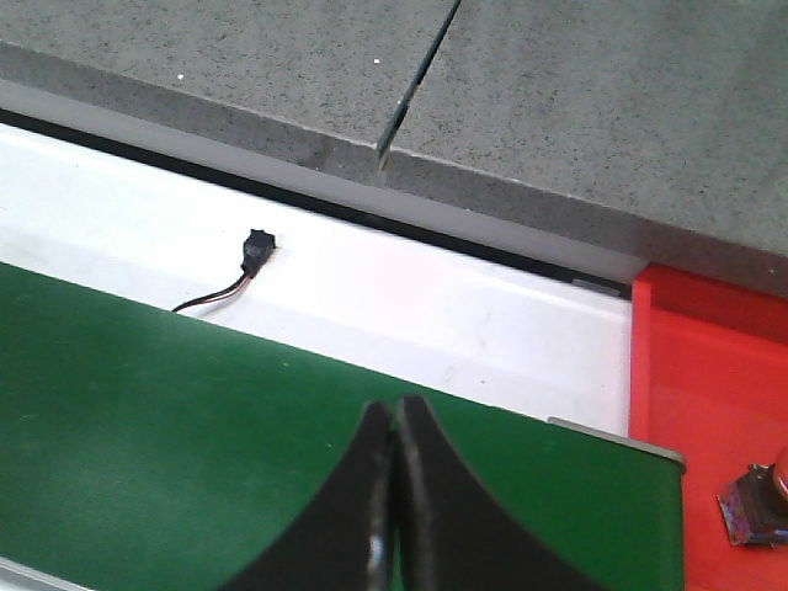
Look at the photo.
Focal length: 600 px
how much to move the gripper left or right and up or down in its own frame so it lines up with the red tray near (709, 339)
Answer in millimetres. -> Move the gripper 248 millimetres to the right and 142 millimetres down.
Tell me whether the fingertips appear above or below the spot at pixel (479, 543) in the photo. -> The fingertips appear above the spot at pixel (479, 543) in the photo.
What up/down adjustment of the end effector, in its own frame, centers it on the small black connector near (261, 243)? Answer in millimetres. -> You'd move 72 millimetres down.
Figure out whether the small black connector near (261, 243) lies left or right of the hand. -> Left.
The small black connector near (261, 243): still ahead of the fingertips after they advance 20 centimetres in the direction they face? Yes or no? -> Yes
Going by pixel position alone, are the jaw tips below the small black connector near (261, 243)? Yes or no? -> Yes.
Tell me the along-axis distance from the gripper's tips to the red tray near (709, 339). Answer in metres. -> 0.342 metres more.
